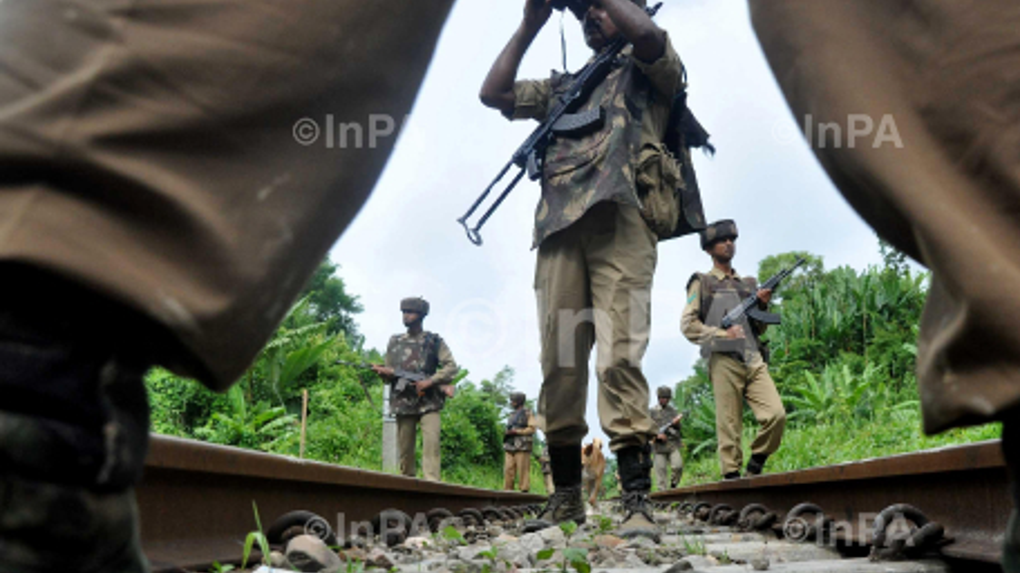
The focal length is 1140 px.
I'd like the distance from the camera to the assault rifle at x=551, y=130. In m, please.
3.45 metres.
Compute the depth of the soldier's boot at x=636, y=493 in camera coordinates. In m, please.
3.26 metres.
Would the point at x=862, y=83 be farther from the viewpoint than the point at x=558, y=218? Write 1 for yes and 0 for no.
0
